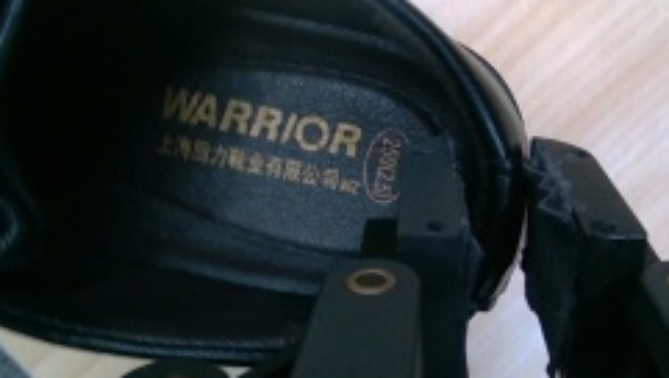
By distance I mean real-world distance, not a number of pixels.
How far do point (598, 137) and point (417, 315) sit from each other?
0.160m

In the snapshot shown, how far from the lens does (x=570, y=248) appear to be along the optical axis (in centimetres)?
8.0

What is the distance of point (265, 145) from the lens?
6.78 inches

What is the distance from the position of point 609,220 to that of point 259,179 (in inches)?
4.37

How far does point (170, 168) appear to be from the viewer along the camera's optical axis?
17.7 centimetres

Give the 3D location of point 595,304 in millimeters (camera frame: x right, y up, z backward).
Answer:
(36, -16, -78)

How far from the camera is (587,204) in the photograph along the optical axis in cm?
8.3

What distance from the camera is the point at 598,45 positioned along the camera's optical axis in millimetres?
199

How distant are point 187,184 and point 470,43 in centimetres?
10.1

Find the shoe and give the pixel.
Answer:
(190, 56)

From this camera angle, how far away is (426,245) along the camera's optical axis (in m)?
0.081

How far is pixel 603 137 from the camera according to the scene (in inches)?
7.95

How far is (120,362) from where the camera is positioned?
0.209 m

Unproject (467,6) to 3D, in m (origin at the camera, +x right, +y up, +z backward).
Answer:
(0.045, 0.061, -0.197)

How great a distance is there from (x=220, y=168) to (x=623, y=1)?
0.480 feet
